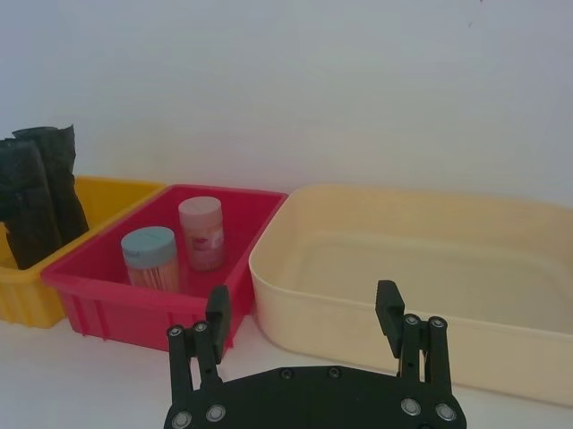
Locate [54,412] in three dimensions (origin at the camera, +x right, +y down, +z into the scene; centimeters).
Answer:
(-18.4, 15.6, 27.4)

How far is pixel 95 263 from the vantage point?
1.177 feet

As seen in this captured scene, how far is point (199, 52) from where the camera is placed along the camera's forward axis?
49.6 cm

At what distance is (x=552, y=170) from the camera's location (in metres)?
0.42

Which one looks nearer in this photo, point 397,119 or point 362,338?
point 362,338

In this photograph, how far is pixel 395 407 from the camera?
0.10 m

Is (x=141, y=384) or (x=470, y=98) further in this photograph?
(x=470, y=98)

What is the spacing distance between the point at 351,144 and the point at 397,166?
0.07 metres

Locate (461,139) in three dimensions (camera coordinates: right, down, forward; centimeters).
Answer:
(21.8, -9.4, 44.1)

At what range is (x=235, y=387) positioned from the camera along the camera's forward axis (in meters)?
0.11

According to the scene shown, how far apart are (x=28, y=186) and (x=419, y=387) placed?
0.40m

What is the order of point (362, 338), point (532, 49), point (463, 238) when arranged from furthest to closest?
1. point (463, 238)
2. point (532, 49)
3. point (362, 338)

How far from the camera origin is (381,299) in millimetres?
162

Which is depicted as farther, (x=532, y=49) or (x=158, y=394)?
(x=532, y=49)

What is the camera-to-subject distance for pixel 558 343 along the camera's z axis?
23.9 cm

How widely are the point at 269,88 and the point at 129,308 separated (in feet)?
1.11

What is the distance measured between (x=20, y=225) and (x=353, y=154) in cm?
40.4

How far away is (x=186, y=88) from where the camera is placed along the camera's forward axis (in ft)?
1.73

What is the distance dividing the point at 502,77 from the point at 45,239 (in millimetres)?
543

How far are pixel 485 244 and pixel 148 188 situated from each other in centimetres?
47.0

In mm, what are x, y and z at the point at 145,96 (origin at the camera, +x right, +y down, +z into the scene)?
(-225, -188, 552)

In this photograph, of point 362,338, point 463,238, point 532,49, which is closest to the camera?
point 362,338

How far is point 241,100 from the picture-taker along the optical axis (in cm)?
50.9
